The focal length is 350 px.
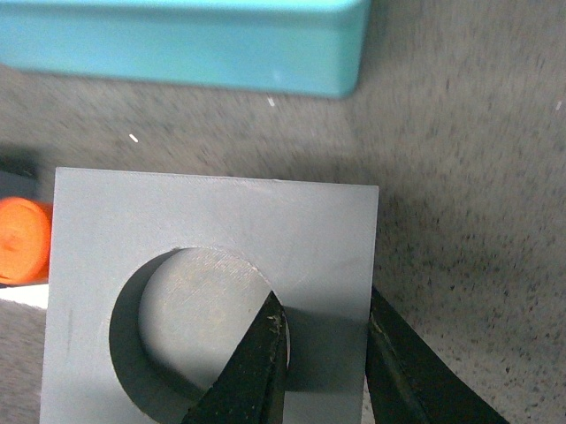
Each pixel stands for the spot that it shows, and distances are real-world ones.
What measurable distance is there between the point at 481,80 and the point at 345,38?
117 mm

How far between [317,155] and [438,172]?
0.254 feet

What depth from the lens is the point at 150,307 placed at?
0.104 metres

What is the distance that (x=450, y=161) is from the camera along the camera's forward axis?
219 millimetres

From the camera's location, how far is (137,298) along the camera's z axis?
101mm

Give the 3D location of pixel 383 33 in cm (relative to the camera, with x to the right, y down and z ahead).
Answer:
(6.8, -12.6, 23.9)

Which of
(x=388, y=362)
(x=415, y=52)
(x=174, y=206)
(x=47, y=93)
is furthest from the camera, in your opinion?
(x=47, y=93)

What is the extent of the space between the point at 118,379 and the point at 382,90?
219mm

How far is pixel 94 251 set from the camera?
3.71 inches

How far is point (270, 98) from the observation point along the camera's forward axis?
0.821 feet

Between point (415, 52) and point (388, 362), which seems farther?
point (415, 52)

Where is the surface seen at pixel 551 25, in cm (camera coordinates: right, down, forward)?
(16.6, -11.9, 21.7)

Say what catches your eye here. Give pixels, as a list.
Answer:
- box wall (177,44)

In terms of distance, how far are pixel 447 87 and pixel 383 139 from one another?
0.053 meters

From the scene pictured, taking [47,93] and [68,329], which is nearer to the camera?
[68,329]

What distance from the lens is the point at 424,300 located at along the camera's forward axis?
0.211 metres

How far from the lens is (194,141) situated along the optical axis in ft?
0.850

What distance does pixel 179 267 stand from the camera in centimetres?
10.2
